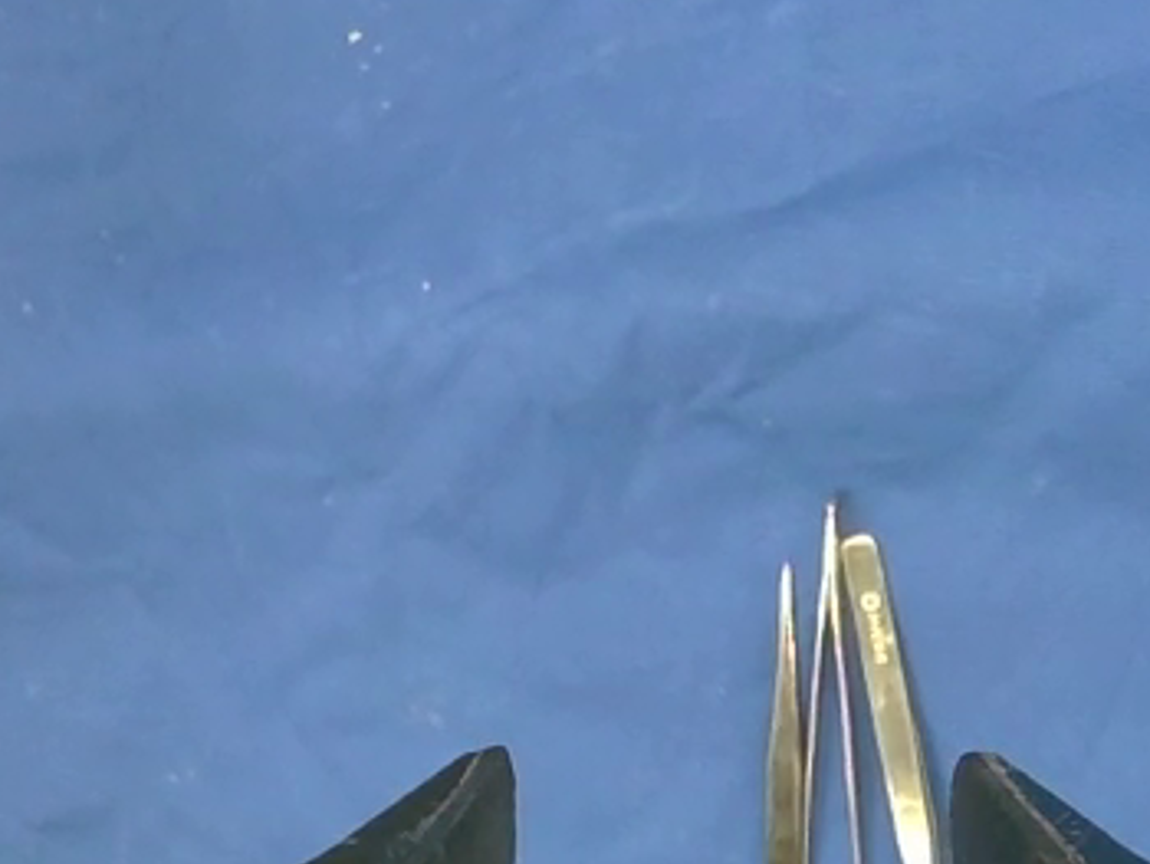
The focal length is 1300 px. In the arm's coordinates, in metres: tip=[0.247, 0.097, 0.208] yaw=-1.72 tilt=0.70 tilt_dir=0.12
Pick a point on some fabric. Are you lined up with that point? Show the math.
Fabric: pixel (303, 294)
Where the gripper would land if lowered straight down: (904, 547)
Error right in the image ≈ -0.162 m
Error up in the image ≈ 0.066 m
Image right, in the arm's axes = (cos(yaw), sin(yaw)) = (cos(-1.72), sin(-1.72)) = (-0.149, -0.989)
Image up, in the arm's axes = (-sin(yaw), cos(yaw)) = (0.989, -0.149)
Move = error right × image right + error up × image up = -0.162 × (-0.149, -0.989) + 0.066 × (0.989, -0.149) = (0.089, 0.150) m
Target = tip + move = (0.247, 0.097) + (0.089, 0.150) = (0.336, 0.247) m
Length of the move = √(0.089² + 0.150²) = 0.174 m
Lined up (within 0.02 m)? 0.174 ≥ 0.02, so no
